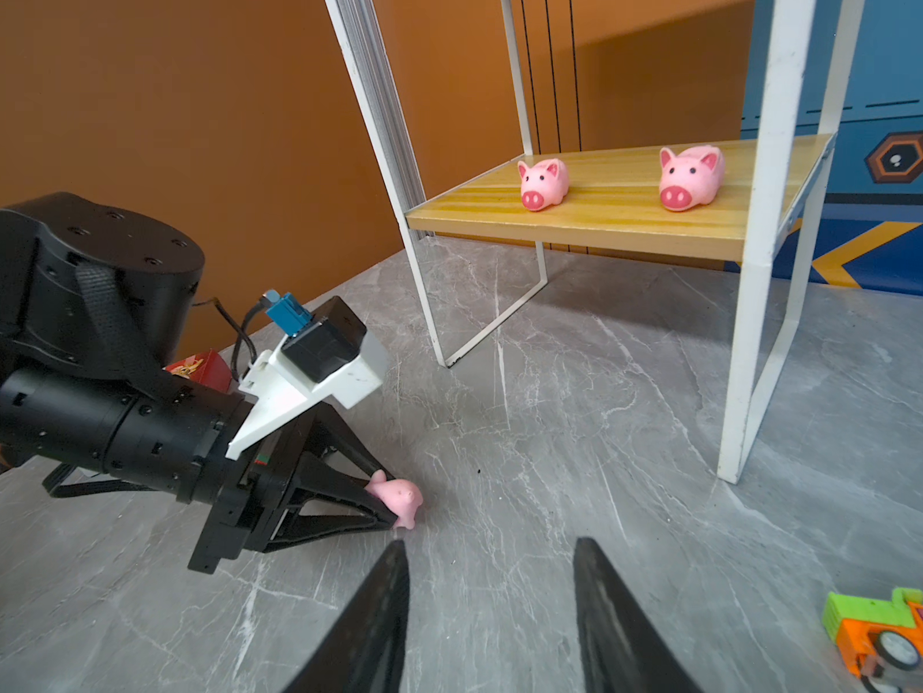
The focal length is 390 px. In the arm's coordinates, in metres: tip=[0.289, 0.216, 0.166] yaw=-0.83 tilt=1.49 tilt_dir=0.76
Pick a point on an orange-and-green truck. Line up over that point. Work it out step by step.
Orange-and-green truck: pixel (910, 641)
Spot straight below the gripper: below the picture
Error right in the picture ≈ 0.154 m
Error up in the picture ≈ 0.020 m
Picture right, in the arm's axes = (cos(yaw), sin(yaw)) = (cos(-0.83), sin(-0.83)) = (0.675, -0.738)
Picture up, in the arm's axes = (-sin(yaw), cos(yaw)) = (0.738, 0.675)
Move = error right × picture right + error up × picture up = 0.154 × (0.675, -0.738) + 0.020 × (0.738, 0.675) = (0.119, -0.100) m
New position = tip + move = (0.289, 0.216) + (0.119, -0.100) = (0.408, 0.116) m
Distance to move = √(0.119² + (-0.100)²) = 0.155 m
Lined up before moving (within 0.02 m)? 0.155 ≥ 0.02, so no
